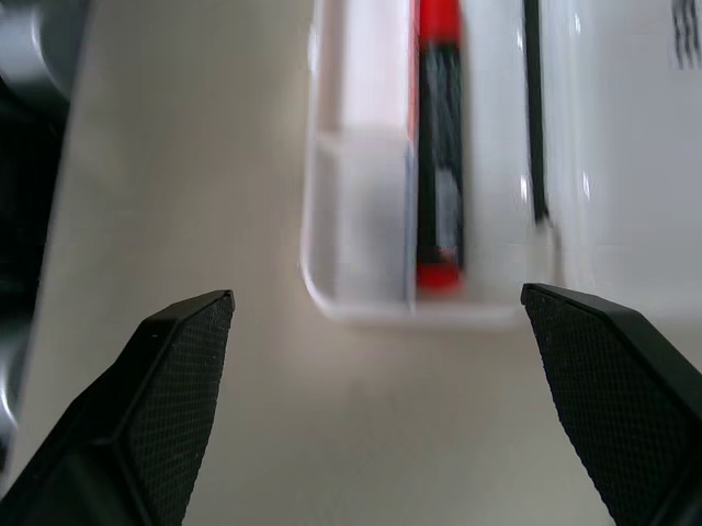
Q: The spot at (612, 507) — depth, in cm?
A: It's about 6.9 cm away.
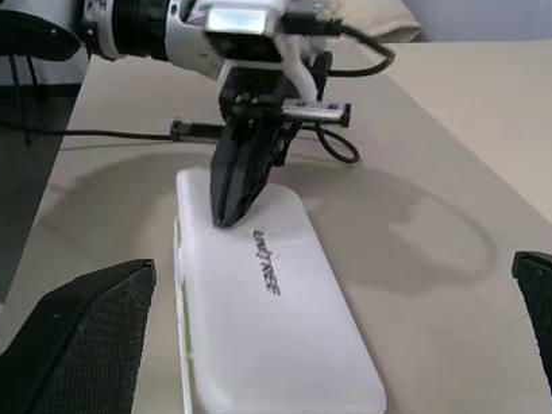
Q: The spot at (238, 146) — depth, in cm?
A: It's about 31.2 cm away.
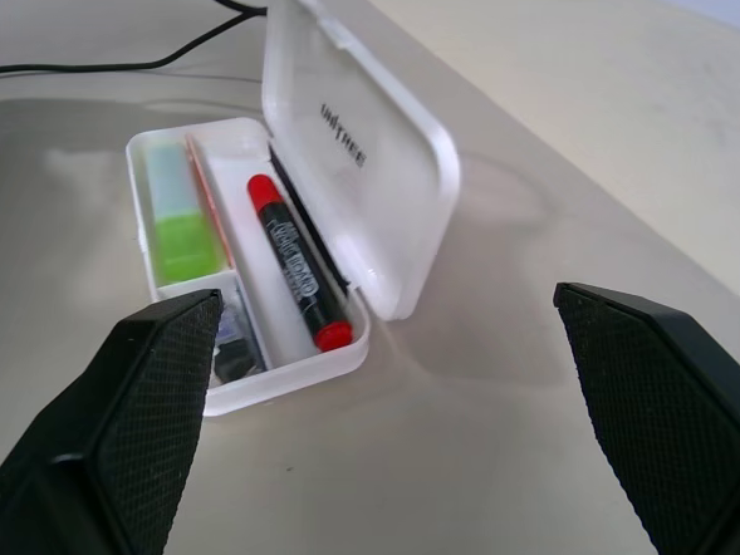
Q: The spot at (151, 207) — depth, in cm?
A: It's about 24.6 cm away.
